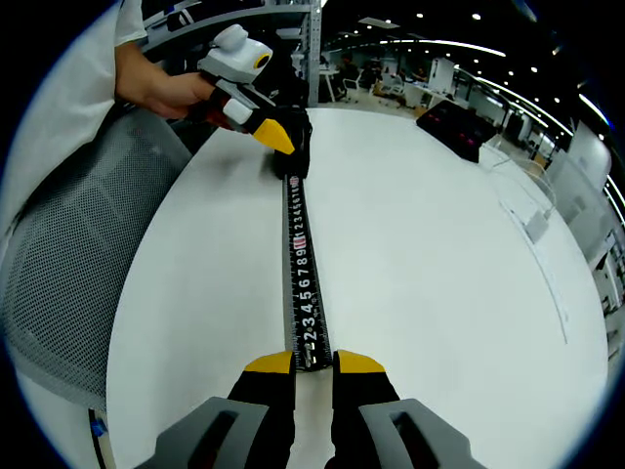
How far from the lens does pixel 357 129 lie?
381mm

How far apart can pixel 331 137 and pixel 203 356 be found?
1.250 feet

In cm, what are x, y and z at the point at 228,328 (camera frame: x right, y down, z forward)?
(-6.4, 6.0, 13.5)

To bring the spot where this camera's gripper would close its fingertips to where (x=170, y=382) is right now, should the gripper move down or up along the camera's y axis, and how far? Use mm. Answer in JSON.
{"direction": "down", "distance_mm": 41}

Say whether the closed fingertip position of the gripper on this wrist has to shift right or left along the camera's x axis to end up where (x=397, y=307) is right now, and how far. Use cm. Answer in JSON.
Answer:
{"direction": "right", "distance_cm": 6.1}

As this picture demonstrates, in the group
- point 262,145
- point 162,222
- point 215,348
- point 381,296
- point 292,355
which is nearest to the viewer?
point 292,355

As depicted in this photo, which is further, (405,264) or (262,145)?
(262,145)

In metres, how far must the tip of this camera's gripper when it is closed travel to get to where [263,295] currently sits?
0.057

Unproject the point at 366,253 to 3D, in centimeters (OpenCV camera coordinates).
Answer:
(4.5, 0.5, 17.7)

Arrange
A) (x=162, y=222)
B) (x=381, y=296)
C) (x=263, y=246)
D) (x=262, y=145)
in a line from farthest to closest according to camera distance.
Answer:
(x=262, y=145), (x=162, y=222), (x=263, y=246), (x=381, y=296)

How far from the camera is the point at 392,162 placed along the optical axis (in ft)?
0.922

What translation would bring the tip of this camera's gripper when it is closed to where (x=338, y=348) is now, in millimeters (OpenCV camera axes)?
(12, 8, 5)

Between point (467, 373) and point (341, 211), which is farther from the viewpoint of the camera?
point (341, 211)

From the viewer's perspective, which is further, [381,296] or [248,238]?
[248,238]

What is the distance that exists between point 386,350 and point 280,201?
0.608 feet

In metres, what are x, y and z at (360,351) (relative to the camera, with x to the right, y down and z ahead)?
(0.032, 0.072, 0.129)

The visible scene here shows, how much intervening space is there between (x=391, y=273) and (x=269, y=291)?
0.101 metres

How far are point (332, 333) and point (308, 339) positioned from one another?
0.077 ft

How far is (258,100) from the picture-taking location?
24.9cm

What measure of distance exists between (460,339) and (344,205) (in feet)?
0.573

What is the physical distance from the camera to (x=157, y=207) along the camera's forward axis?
0.264 meters

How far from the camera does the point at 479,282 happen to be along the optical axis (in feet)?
0.519

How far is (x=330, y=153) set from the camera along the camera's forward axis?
11.82 inches

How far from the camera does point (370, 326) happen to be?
14.0 cm

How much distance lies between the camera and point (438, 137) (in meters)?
0.436

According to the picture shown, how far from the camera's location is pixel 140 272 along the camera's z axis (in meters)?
0.157

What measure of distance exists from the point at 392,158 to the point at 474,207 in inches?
5.82
